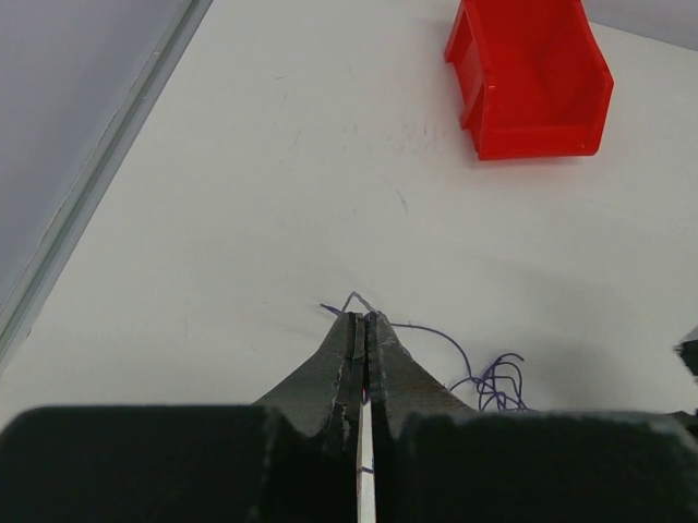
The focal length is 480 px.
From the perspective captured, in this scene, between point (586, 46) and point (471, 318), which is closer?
point (471, 318)

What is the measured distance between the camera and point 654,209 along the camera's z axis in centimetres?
45.1

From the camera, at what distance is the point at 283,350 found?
382mm

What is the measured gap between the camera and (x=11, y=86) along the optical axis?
0.389 m

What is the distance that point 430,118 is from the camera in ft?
1.581

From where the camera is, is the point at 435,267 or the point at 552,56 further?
the point at 552,56

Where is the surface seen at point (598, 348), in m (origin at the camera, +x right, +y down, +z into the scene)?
(0.214, 0.074, 0.393)

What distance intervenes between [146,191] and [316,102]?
185 mm

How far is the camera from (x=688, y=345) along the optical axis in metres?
0.242

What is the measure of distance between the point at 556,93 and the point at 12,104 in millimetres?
500

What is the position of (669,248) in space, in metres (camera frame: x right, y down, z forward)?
(0.306, -0.012, 0.434)

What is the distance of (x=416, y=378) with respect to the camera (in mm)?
91

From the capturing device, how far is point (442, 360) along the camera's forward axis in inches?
15.11

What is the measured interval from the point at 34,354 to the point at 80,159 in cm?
19.6

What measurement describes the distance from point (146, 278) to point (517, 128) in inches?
13.72

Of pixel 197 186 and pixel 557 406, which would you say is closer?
pixel 557 406

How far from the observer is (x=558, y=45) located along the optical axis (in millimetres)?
473
